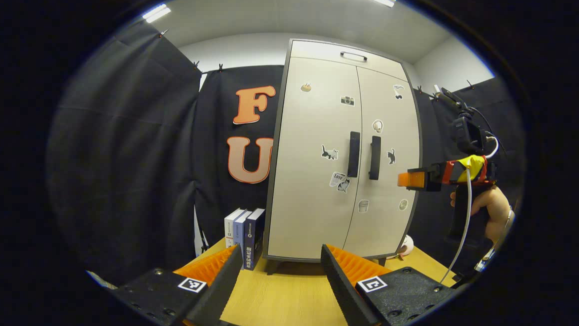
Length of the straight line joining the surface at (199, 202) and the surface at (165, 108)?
About 76.5 cm.
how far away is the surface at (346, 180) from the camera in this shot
About 46.9 cm.
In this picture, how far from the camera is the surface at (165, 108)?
About 66.0 cm.
